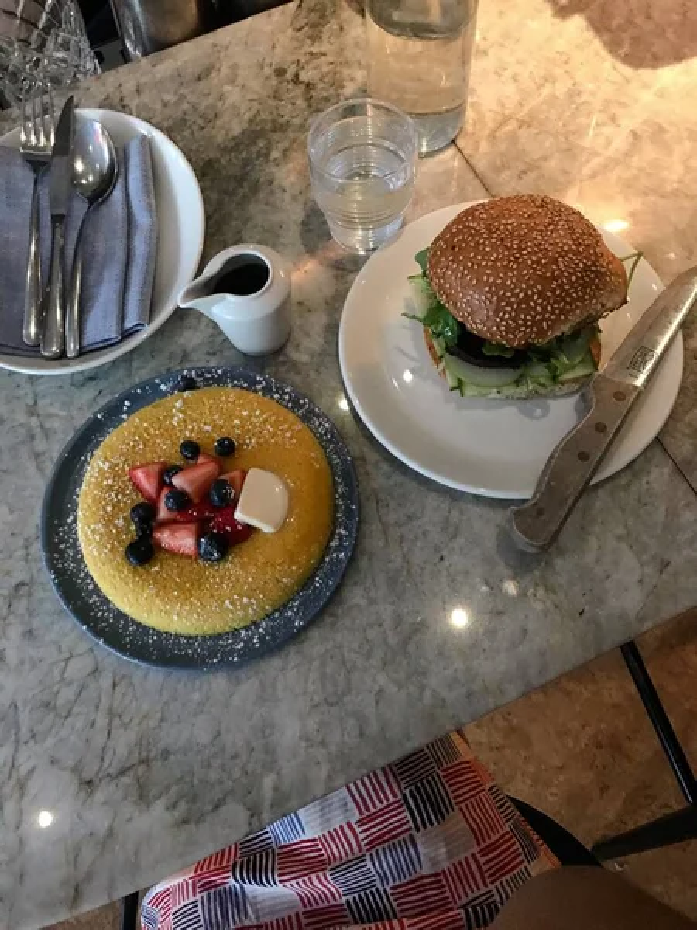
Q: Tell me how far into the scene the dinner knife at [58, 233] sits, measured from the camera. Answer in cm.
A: approximately 95.9 cm
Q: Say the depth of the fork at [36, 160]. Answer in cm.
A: approximately 98.5 cm
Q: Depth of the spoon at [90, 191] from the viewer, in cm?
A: approximately 97.6 cm
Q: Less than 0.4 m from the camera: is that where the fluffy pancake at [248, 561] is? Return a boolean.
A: false
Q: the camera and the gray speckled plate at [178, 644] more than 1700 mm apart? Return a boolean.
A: false
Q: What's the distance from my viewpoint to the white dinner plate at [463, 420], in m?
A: approximately 0.904 m
